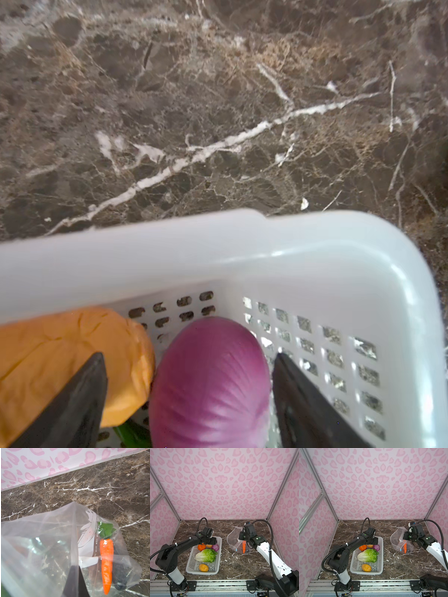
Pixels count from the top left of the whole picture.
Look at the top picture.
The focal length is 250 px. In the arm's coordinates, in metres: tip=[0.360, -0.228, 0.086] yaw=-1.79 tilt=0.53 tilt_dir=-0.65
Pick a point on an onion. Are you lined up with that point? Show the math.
Onion: at (211, 387)
Where the gripper would land: (159, 307)
Offset right in the picture ≈ 0.015 m
Offset up in the picture ≈ -0.016 m
Picture right, in the arm's axes = (cos(yaw), sin(yaw)) = (cos(-1.79), sin(-1.79)) = (-0.217, -0.976)
Picture up, in the arm's axes = (-sin(yaw), cos(yaw)) = (0.976, -0.217)
Move = offset right * picture right + offset up * picture up = 0.015 * (-0.217, -0.976) + (-0.016) * (0.976, -0.217) = (-0.019, -0.011) m
Goal = tip + move = (0.360, -0.228) + (-0.019, -0.011) = (0.341, -0.239) m
Length of the move = sqrt((-0.019)^2 + (-0.011)^2) = 0.022 m
Lined up (within 0.02 m)? 0.022 >= 0.02, so no
